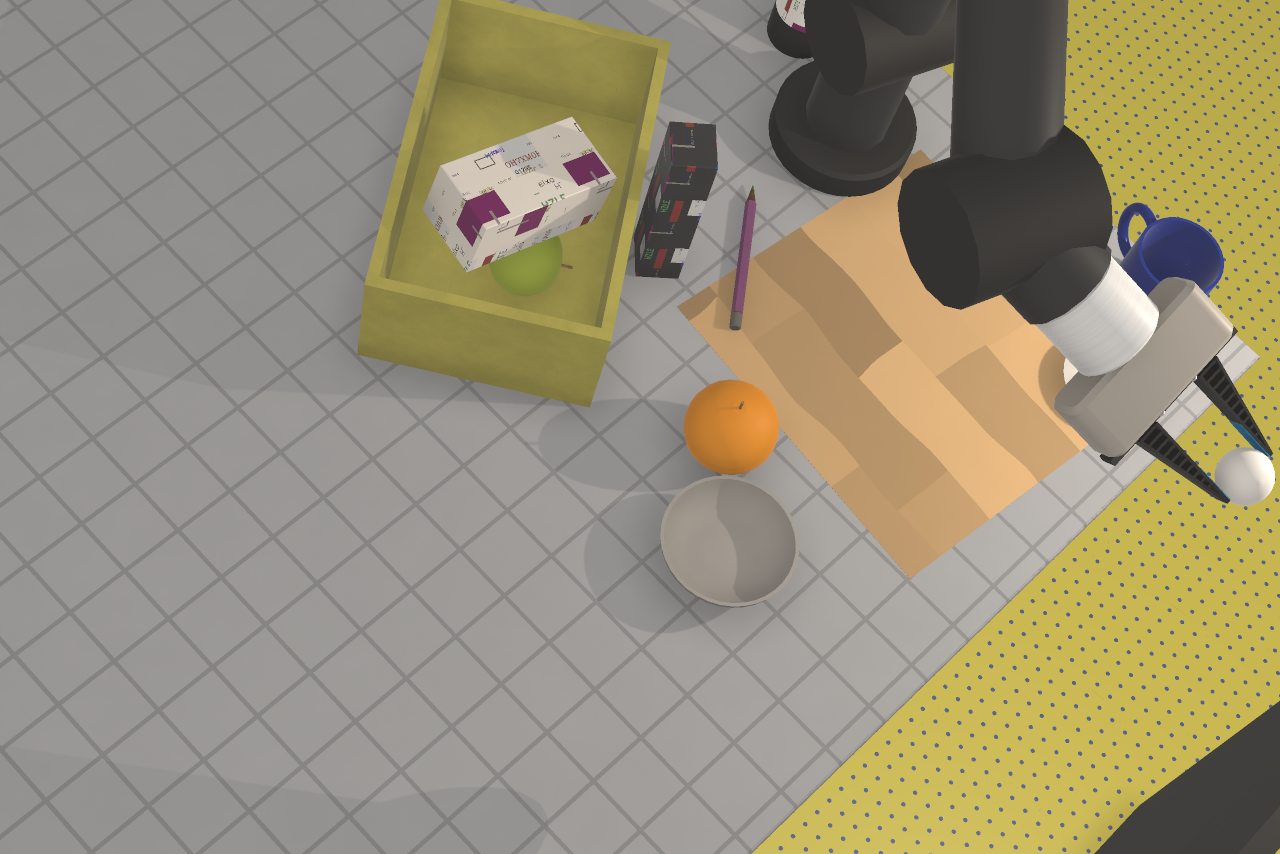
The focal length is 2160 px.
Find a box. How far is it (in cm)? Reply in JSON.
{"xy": [518, 193], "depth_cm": 173.9}
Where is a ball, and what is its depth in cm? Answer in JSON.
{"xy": [1245, 476], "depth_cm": 156.0}
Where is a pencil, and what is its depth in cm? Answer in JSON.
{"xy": [743, 262], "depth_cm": 189.6}
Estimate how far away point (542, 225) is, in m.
1.773
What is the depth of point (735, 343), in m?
1.870
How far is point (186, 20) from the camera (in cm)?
192.1
